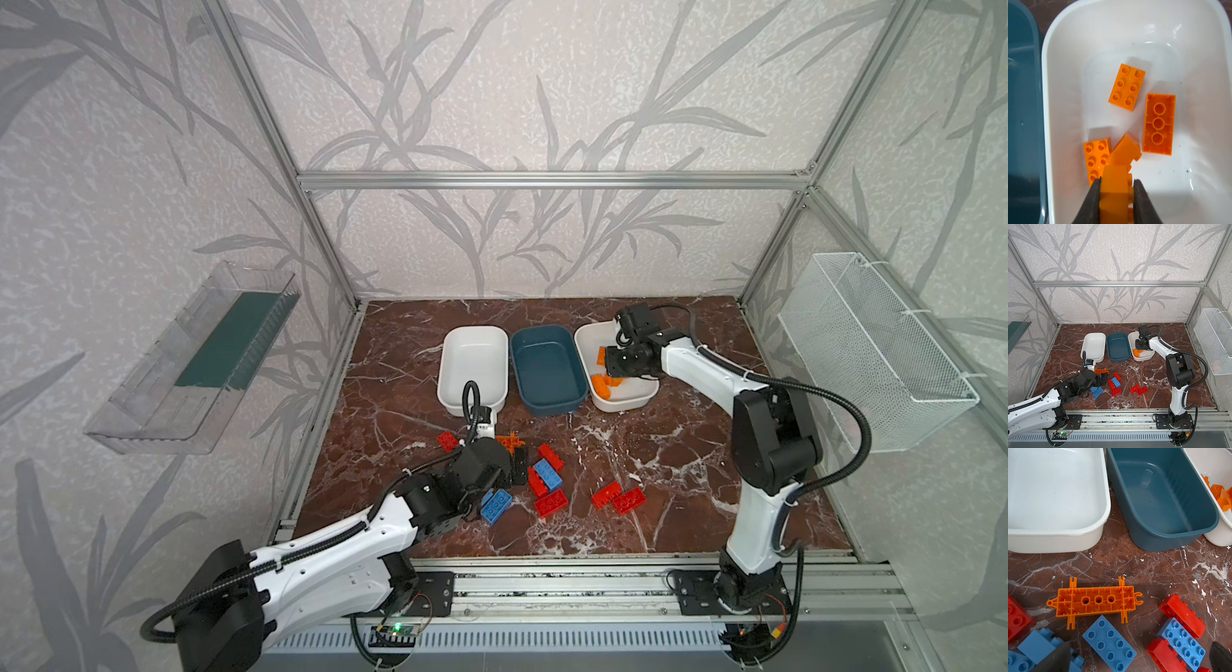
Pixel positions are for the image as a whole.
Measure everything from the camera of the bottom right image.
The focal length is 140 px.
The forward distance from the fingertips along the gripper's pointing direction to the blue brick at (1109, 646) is 52 millimeters.
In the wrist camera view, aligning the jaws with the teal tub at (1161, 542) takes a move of 35 millimeters to the right and 28 millimeters up.
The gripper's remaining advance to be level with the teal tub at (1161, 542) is 149 millimeters.
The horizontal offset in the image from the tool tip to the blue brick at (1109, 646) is 35 millimeters to the left.
